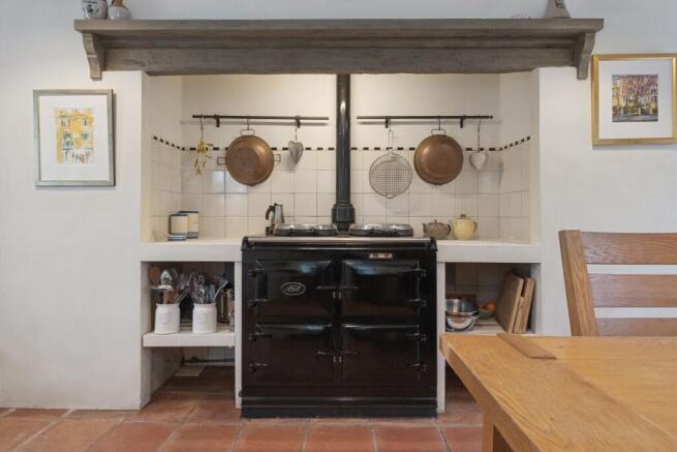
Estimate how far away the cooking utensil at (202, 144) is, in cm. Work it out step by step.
Opposite edges: (203, 120), (196, 174)
True size ≈ 34.9 cm
Size in the image = √((203 - 196)² + (174 - 120)²) = 54 px
Focal length ≈ 390 px
Distance from the camera = focal length · true size / size in the image = 390 · 34.9 / 54 = 252.1 cm
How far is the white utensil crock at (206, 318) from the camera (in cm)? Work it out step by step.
Opposite edges: (204, 303), (204, 333)
True size ≈ 16.6 cm
Size in the image = 333 - 303 = 30 px
Distance from the camera = focal length · true size / size in the image = 390 · 16.6 / 30 = 215.8 cm
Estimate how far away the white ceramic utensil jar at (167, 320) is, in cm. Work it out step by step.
Opposite edges: (167, 303), (167, 334)
True size ≈ 17.0 cm
Size in the image = 334 - 303 = 31 px
Distance from the camera = focal length · true size / size in the image = 390 · 17.0 / 31 = 213.9 cm
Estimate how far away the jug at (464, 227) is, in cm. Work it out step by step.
Opposite edges: (451, 227), (477, 227)
True size ≈ 16.8 cm
Size in the image = 477 - 451 = 26 px
Distance from the camera = focal length · true size / size in the image = 390 · 16.8 / 26 = 252.0 cm
